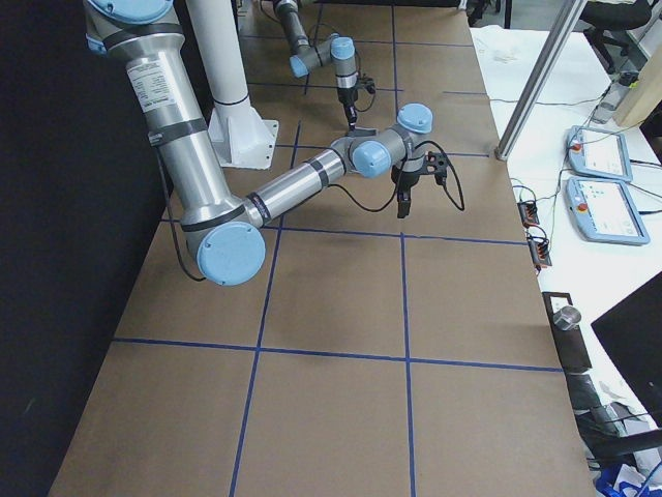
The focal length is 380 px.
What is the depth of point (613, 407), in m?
1.01
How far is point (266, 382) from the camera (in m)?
0.97
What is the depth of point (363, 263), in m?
1.18
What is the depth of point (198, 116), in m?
0.61
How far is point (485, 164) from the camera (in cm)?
143.2
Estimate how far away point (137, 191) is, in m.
1.27
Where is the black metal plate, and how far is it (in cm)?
(573, 353), 105.5 cm
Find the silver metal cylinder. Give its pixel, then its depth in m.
(568, 317), 1.094 m
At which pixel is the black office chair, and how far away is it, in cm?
(607, 24), 306.3 cm
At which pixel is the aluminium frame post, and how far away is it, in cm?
(543, 74), 114.2 cm
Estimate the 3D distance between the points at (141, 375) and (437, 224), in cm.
97.5
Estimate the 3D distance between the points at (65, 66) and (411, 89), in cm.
129.9
